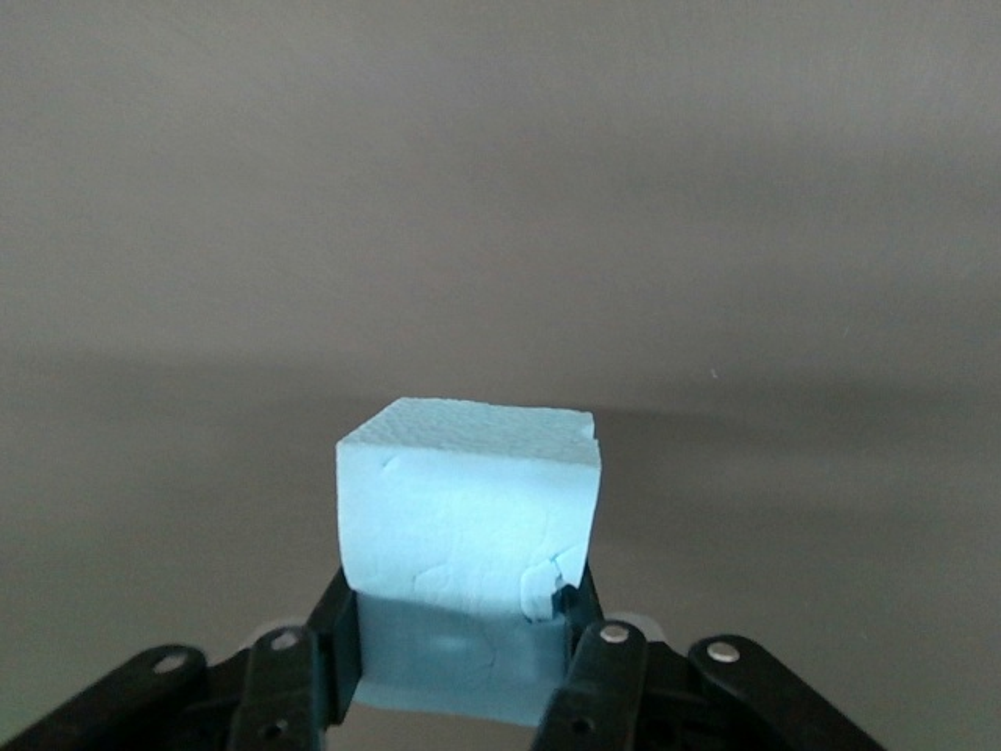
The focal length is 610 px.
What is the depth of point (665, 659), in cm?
11.5
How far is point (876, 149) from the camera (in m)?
0.254
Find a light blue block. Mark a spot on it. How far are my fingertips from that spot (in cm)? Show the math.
Where the fingertips would meet: at (467, 611), depth ≈ 16.4 cm
Light blue block: at (466, 499), depth ≈ 13.1 cm
Forward = object depth − fingertip depth = 13.1 − 16.4 = -3.3 cm
Right of the fingertips ≈ 0.2 cm
Down from the fingertips ≈ -3.7 cm
Total distance = √(forward² + right² + down²) = √((-3.3)² + 0.2² + (-3.7)²) = 5.0 cm
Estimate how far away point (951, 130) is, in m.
0.251
